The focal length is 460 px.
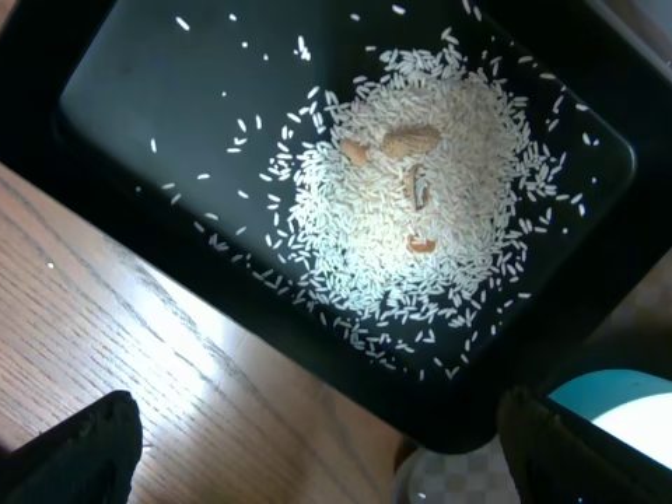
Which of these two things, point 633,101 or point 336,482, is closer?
point 633,101

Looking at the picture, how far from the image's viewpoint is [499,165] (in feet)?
0.739

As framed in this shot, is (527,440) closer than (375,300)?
Yes

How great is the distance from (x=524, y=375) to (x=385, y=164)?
0.413 feet

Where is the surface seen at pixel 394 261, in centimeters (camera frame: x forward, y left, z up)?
(23.3, -2.9, -0.5)

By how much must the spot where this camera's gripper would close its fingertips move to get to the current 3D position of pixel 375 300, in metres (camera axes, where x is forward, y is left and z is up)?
(0.146, -0.026, 0.009)

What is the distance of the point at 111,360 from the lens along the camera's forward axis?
9.59 inches

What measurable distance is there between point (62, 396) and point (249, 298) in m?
0.127

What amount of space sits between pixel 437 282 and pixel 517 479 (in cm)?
15.4

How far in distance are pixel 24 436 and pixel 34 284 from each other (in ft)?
0.307

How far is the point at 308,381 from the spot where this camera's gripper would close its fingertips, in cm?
16.4

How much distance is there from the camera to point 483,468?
0.270m

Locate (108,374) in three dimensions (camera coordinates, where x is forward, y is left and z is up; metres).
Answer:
(0.246, 0.126, -0.068)

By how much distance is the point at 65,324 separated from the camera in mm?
237

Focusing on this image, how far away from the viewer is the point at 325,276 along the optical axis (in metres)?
0.236

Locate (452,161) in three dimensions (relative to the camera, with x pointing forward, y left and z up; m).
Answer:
(0.216, -0.055, 0.042)

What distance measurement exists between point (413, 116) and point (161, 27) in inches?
4.83

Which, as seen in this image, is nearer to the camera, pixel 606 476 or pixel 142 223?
pixel 606 476

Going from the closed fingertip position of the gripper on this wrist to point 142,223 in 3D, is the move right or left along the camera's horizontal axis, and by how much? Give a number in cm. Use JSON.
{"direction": "left", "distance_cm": 8.8}

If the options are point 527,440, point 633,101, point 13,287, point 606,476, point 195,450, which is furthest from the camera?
point 195,450

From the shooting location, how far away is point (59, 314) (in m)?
0.235

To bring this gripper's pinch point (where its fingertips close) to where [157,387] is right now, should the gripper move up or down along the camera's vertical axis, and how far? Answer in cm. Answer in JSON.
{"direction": "down", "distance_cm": 4.2}

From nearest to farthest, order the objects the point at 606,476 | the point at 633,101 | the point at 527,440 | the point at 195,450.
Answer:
the point at 606,476
the point at 527,440
the point at 633,101
the point at 195,450

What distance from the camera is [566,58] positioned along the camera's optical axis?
206 mm

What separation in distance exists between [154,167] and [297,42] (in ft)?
0.296

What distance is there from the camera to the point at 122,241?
0.612 feet

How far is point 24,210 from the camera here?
0.725ft
